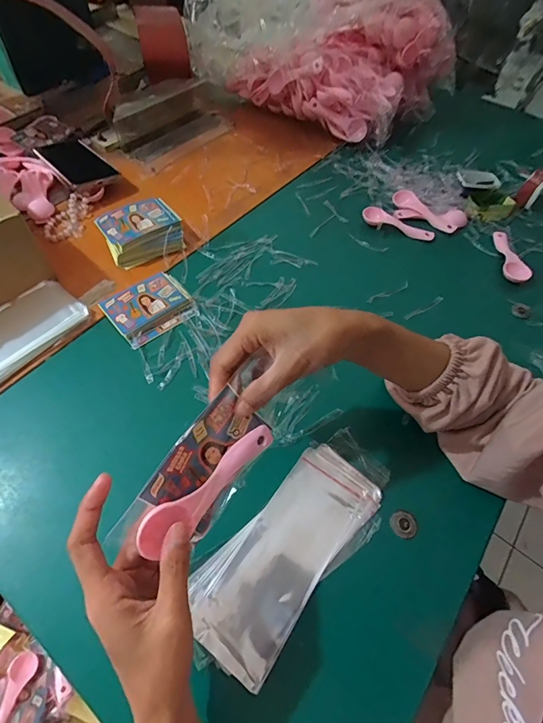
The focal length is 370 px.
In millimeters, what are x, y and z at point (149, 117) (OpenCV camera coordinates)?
(-249, -501, 765)

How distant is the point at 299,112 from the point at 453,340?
0.579 m

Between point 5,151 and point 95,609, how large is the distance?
719 mm

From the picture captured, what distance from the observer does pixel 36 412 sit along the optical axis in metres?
0.401

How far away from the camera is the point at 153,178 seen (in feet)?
2.014

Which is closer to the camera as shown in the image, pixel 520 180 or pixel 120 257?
pixel 120 257

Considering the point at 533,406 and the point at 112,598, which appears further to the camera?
the point at 533,406

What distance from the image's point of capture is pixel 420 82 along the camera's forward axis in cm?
71.1

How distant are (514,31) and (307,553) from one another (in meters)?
1.497

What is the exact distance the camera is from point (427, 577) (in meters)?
0.322

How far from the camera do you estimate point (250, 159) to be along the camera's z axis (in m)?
0.655

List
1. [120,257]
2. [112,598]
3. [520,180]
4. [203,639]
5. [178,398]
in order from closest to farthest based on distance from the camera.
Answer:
[112,598], [203,639], [178,398], [120,257], [520,180]

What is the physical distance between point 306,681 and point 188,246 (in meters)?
0.502

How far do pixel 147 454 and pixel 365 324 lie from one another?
0.255 metres

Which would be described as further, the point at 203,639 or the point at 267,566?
the point at 267,566

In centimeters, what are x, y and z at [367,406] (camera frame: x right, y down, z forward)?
(10.5, 5.0, 40.9)

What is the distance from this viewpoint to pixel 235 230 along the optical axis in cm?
56.9

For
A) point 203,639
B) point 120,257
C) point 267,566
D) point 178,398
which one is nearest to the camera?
point 203,639

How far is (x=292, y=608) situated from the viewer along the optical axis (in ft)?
1.026

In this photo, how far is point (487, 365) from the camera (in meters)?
0.306

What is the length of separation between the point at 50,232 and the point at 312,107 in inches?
19.01

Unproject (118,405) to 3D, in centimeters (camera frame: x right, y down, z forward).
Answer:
(-16.9, 4.9, 41.1)

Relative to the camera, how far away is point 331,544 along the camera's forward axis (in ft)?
1.107
